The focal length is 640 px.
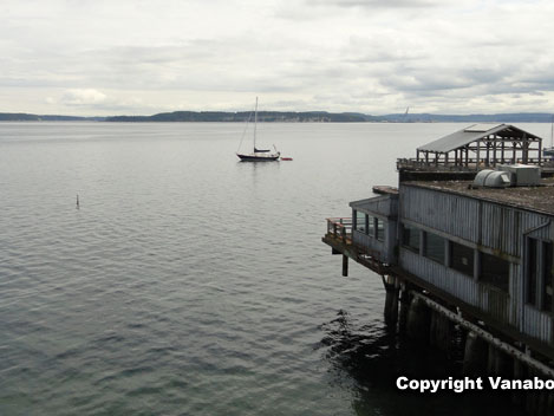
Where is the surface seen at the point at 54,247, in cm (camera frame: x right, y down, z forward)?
(-1797, 321, 5093)

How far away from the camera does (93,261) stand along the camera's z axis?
4632 centimetres

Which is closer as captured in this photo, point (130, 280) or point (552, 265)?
point (552, 265)

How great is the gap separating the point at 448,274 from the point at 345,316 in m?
10.0

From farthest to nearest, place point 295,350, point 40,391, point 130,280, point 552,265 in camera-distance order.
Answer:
point 130,280, point 295,350, point 40,391, point 552,265

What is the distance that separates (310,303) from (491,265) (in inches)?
593

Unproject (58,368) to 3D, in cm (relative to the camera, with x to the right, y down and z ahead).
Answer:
(-957, 703, 2759)

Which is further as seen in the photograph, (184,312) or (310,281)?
(310,281)

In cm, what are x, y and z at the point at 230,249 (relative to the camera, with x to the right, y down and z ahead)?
(-373, 339, 5187)

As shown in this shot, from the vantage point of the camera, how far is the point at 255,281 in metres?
42.3

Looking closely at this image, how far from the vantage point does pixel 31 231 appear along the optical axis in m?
58.4

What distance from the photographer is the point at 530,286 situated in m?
22.5

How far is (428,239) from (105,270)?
941 inches

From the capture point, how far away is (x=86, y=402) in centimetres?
2481

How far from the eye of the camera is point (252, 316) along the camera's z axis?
116 ft

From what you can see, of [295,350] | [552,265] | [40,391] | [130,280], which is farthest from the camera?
[130,280]

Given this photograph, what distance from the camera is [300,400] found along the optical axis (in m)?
26.1

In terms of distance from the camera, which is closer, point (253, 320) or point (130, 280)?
point (253, 320)

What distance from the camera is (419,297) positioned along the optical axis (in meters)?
30.7

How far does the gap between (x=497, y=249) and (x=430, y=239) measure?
521 centimetres

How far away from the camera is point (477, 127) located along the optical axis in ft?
211

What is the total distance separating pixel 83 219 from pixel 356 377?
1757 inches

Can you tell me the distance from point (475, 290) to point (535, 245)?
3.98 metres
